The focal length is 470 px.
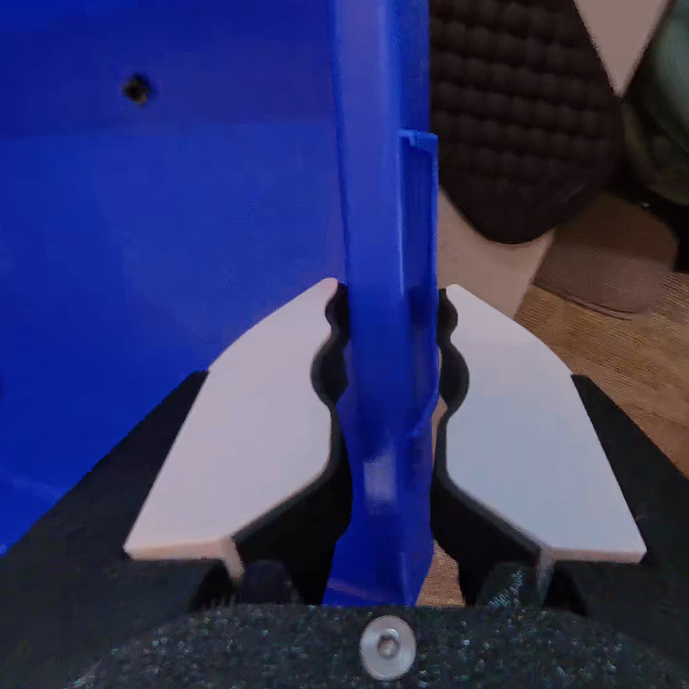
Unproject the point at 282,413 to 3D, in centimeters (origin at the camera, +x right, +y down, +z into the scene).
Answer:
(-1.0, 1.2, 8.5)

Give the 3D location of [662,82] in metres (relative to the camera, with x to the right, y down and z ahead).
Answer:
(0.230, -0.189, 0.303)

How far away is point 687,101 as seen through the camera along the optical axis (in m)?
0.29

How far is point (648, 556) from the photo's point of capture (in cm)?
5.9

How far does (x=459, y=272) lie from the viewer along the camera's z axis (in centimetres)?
32.0

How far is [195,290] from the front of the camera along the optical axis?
0.689 ft

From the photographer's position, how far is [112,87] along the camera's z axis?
19.1cm

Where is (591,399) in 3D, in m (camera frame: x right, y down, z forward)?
(0.047, 0.010, 0.083)

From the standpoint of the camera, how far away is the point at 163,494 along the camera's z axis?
0.239 feet

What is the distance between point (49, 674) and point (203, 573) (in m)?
0.02

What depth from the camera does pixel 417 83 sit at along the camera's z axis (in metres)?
0.11

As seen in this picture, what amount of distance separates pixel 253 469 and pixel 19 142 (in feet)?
0.75

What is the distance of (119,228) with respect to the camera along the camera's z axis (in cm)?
21.8

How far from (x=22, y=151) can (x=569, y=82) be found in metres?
0.30

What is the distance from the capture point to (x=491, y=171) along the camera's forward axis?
0.924 ft
